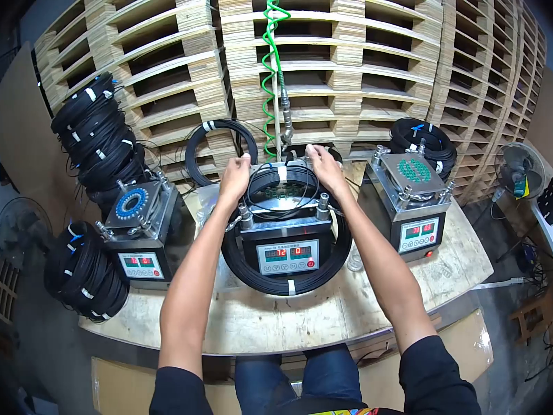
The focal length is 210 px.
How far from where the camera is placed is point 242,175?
0.438m

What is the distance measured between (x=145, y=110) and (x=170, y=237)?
0.694 metres

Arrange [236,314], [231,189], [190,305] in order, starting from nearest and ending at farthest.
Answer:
[190,305], [231,189], [236,314]

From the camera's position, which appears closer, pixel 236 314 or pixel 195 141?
pixel 236 314

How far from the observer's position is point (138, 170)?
28.64 inches

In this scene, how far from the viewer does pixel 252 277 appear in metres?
0.481

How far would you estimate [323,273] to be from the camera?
1.624 feet

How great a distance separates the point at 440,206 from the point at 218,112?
89.7 centimetres

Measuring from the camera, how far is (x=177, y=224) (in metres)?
0.687

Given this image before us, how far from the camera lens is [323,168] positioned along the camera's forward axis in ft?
1.420

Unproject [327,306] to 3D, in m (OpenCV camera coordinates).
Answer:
(0.149, 0.289, 0.562)

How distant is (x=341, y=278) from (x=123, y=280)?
73.3cm

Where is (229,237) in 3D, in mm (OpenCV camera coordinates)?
(-105, 68, 469)

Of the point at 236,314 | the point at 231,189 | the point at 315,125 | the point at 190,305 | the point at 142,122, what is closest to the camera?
the point at 190,305

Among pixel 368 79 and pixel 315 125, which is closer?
pixel 368 79

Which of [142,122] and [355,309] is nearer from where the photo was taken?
[355,309]

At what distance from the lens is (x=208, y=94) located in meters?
0.769

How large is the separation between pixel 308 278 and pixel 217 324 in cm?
30.7

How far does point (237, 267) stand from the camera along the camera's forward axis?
0.475 meters

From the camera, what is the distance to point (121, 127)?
64.4cm

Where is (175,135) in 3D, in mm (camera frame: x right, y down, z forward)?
(-478, -337, 879)

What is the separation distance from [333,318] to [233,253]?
13.58 inches

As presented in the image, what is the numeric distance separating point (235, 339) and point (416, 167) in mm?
717
